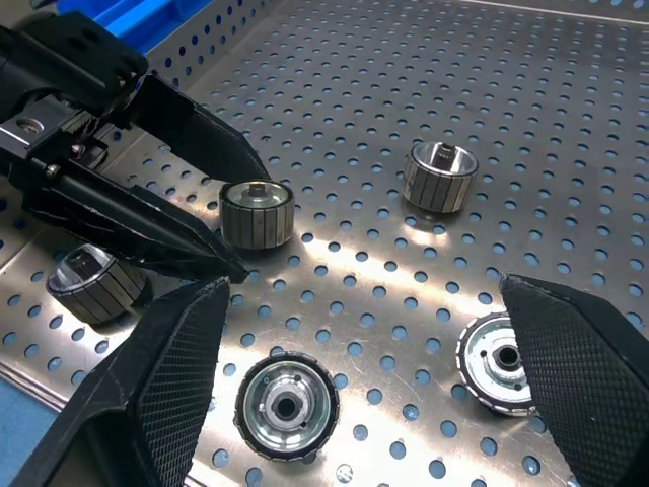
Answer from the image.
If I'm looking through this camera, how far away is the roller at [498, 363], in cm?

I'd say 15.0 cm.

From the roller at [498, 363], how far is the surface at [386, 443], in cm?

Looks like 5.4 cm.

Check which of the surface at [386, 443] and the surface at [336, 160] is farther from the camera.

The farther one is the surface at [336, 160].

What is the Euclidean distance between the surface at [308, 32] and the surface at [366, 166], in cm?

About 17.7 cm, straight-line.

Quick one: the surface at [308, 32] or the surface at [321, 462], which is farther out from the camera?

I think the surface at [308, 32].

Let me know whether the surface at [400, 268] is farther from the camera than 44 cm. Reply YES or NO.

NO

